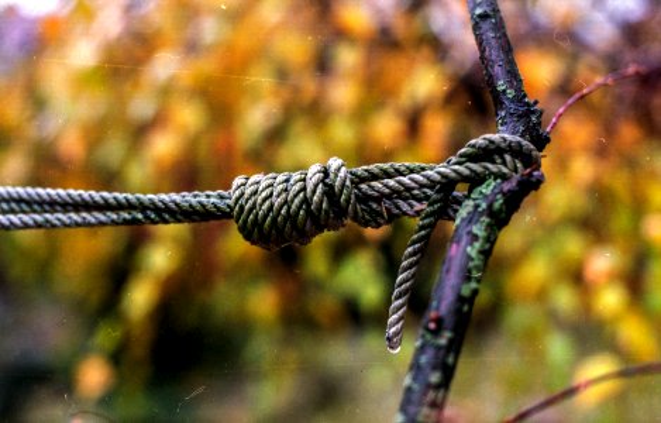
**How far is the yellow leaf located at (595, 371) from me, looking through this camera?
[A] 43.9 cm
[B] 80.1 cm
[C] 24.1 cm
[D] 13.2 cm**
[B]

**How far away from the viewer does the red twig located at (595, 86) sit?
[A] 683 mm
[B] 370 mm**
[B]

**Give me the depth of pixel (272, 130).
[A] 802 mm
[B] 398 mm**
[A]

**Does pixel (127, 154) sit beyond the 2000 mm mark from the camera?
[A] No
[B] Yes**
[A]

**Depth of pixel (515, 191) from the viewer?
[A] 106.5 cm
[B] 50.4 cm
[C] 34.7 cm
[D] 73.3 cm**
[C]

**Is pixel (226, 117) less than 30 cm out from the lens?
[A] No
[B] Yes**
[A]

